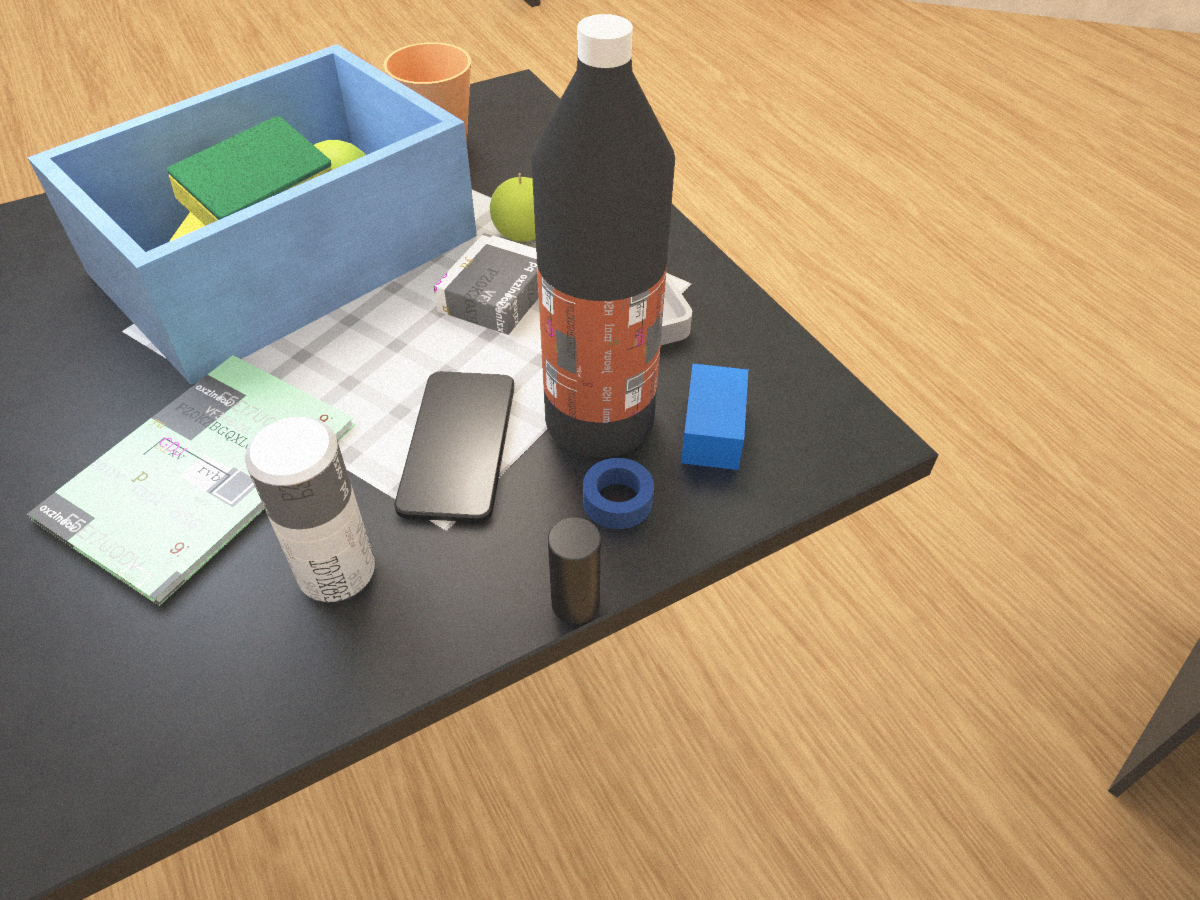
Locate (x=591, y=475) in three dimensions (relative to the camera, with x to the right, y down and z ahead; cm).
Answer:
(-0.6, 1.9, 66.7)

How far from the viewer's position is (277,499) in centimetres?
52.8

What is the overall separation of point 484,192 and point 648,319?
0.40 metres

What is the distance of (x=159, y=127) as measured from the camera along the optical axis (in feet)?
2.63

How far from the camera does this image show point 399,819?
128.7cm

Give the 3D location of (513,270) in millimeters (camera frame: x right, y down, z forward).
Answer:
(-77, -159, 806)

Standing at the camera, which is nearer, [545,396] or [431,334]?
[545,396]

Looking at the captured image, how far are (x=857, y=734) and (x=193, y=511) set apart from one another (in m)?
1.07

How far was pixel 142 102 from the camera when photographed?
258.6cm

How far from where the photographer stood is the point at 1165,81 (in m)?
2.72

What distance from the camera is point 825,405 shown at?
743mm

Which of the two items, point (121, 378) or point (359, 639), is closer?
point (359, 639)

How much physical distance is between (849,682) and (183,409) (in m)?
1.09

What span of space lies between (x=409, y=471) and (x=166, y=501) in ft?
0.57

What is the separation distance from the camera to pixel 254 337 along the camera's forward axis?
768 millimetres

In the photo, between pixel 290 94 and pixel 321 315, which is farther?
pixel 290 94

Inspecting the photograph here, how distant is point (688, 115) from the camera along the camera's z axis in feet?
8.42
